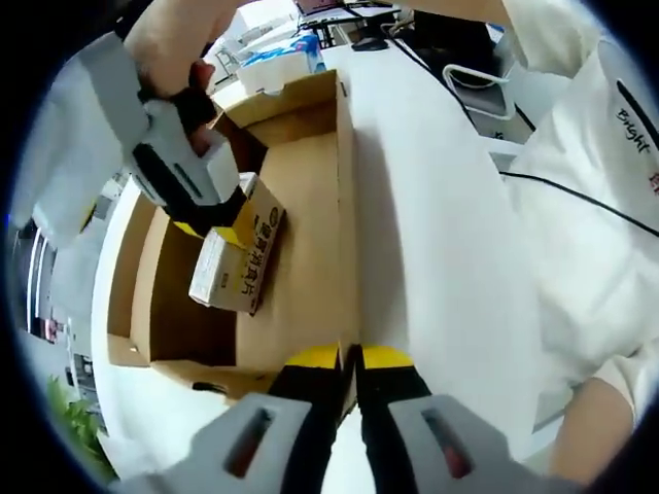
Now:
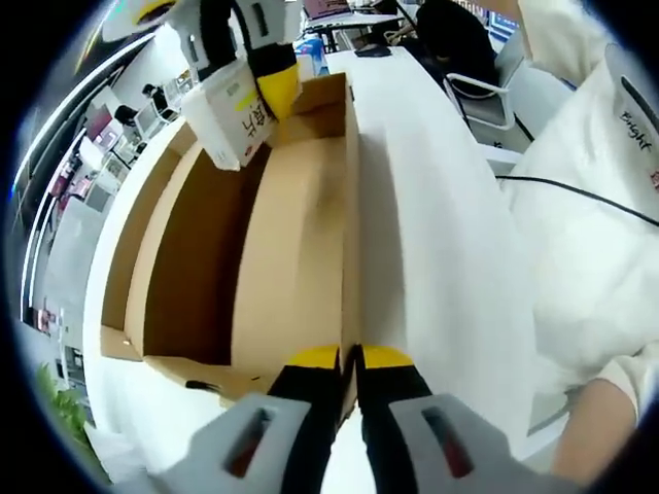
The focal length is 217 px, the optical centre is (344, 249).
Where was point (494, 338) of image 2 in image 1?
[497, 336]
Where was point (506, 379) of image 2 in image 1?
[508, 378]
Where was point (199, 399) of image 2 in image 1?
[205, 401]
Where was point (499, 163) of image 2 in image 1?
[501, 155]
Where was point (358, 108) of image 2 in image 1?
[354, 104]
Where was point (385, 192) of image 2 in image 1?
[383, 190]
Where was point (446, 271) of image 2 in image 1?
[446, 269]
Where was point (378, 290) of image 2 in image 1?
[377, 290]
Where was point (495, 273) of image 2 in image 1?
[497, 270]
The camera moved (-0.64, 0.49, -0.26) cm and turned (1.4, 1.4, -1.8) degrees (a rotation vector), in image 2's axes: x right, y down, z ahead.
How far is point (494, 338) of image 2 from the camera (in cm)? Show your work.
In image 1: (497, 336)
Lens distortion: too large to triangulate
Depth ≈ 14.3 cm
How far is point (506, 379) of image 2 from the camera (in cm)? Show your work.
In image 1: (508, 378)
Lens distortion: too large to triangulate
Depth ≈ 12.4 cm
